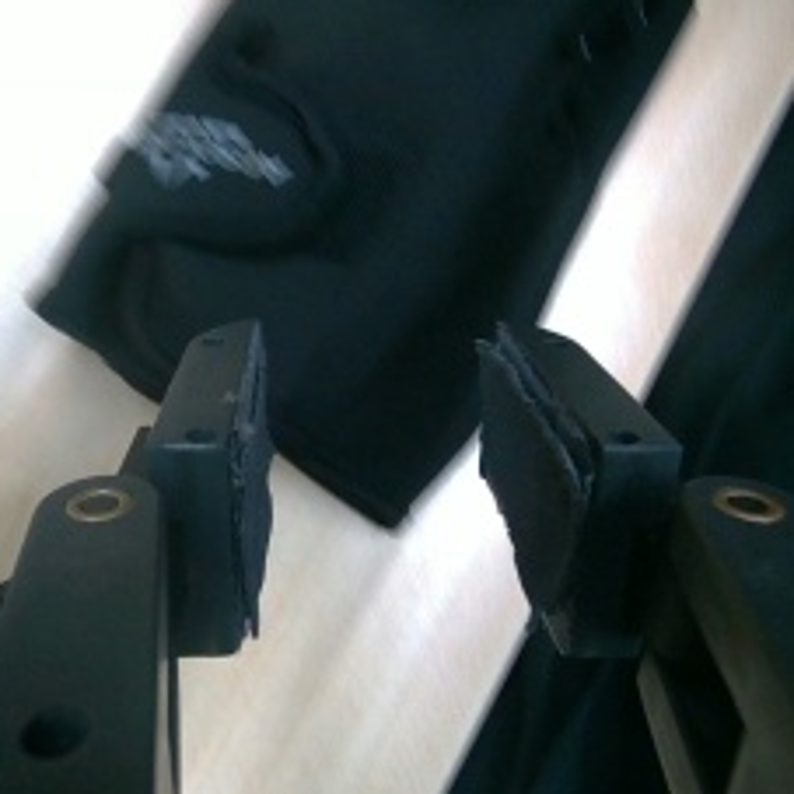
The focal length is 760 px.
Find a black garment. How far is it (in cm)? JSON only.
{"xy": [355, 180], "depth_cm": 18.8}
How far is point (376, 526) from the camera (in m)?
0.194
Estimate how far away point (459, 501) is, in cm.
19.8
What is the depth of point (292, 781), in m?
0.183
